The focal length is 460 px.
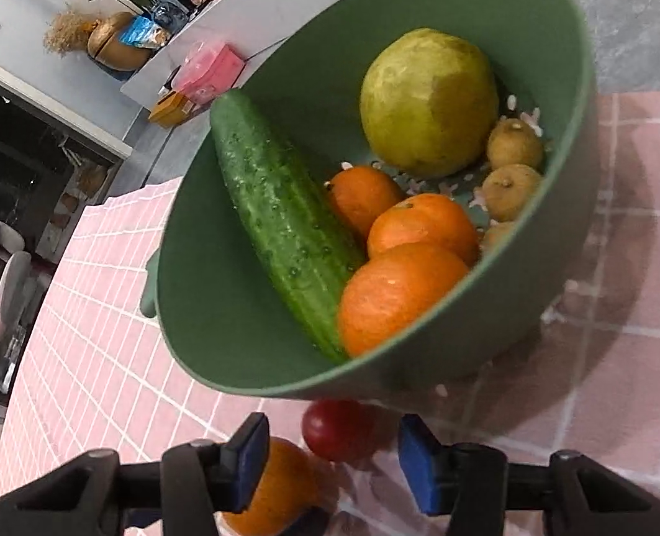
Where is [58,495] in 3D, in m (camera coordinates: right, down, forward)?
(-0.050, 0.040, 0.067)

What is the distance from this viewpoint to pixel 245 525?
0.15 m

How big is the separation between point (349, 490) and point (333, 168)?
6.83 inches

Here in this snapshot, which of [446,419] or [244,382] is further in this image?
[446,419]

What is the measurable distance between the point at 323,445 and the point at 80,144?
3.25 m

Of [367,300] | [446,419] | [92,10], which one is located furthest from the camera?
[92,10]

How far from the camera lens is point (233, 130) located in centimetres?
20.5

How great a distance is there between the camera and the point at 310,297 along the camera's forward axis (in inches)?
6.89

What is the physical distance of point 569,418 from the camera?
136mm

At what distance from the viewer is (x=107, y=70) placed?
2322 millimetres

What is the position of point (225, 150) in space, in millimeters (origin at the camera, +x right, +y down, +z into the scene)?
(-48, -54, 206)

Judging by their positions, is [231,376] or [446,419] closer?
[231,376]

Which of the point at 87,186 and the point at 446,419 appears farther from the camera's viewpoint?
the point at 87,186

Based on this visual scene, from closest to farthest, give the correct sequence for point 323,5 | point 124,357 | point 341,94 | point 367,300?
point 367,300, point 341,94, point 124,357, point 323,5

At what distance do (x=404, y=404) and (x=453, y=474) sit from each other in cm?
9.5

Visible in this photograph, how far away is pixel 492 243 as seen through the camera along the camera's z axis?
0.16 m

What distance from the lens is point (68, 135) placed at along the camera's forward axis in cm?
262.9

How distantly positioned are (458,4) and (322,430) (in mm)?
194

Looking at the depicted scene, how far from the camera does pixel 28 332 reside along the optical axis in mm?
2159

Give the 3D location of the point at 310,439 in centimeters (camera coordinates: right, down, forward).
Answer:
(-0.8, 6.8, 17.8)

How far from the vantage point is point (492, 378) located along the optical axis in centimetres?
16.3

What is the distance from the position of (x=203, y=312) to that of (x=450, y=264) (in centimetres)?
10.7

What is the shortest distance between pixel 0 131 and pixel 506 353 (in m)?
4.12
